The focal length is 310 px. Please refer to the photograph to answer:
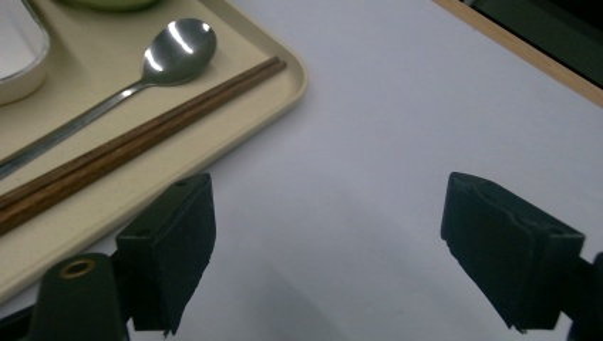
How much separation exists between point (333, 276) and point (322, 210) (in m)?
0.034

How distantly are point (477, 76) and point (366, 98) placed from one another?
131mm

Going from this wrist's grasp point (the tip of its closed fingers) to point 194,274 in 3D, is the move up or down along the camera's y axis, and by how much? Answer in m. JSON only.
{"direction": "down", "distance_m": 0.018}

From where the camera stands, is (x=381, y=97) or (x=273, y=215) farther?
(x=381, y=97)

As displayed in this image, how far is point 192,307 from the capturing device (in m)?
0.126

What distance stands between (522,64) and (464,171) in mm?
191

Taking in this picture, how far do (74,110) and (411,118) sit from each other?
0.208 metres

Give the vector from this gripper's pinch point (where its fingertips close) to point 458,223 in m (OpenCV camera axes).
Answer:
(0.036, 0.007, -0.026)

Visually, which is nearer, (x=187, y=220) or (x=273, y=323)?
(x=187, y=220)

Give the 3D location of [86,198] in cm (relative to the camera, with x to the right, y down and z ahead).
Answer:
(-9.5, 1.2, 13.6)

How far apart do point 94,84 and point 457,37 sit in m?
0.317

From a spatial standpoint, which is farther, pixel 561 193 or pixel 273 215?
pixel 561 193

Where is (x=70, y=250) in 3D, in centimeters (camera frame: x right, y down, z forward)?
(-8.8, 3.0, 11.7)

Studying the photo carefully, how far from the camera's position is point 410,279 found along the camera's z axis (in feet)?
0.515

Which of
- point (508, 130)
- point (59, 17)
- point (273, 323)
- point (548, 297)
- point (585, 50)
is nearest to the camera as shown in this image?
point (548, 297)

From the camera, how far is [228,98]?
18.3cm

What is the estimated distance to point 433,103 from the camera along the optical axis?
0.241 m

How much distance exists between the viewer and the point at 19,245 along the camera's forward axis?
0.120m

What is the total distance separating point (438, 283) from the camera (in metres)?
0.160

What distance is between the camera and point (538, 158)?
0.238m

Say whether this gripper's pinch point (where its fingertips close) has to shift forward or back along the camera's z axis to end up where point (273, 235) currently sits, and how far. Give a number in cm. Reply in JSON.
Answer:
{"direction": "forward", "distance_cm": 3.9}

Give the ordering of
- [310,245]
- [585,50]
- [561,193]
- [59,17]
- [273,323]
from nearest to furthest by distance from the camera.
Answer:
[273,323], [310,245], [59,17], [561,193], [585,50]

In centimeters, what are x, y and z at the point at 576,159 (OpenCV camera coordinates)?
(22.4, -0.9, 24.8)

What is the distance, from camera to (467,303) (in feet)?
0.518

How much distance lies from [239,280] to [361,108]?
0.462 ft

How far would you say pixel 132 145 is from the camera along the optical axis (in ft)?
0.488

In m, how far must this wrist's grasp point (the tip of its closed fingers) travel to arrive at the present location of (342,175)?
0.071
